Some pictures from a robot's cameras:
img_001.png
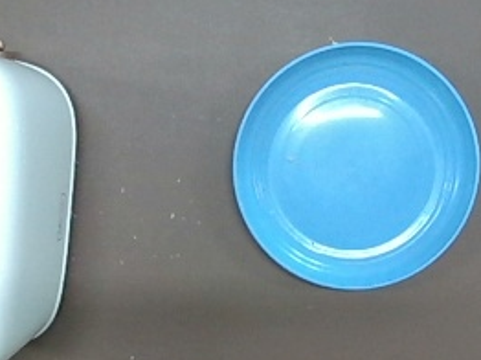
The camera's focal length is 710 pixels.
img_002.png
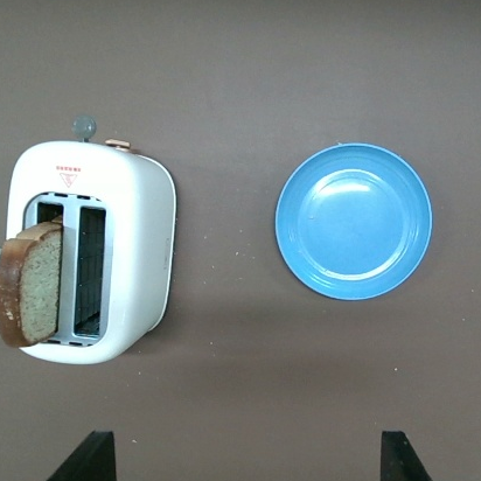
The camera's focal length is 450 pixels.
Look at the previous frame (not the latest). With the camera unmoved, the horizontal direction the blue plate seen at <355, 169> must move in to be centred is left.
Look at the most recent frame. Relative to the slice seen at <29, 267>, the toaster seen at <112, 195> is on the right in the image.
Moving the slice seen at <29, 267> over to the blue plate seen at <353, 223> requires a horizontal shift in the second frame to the right.
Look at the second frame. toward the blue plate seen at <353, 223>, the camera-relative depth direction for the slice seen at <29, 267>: farther
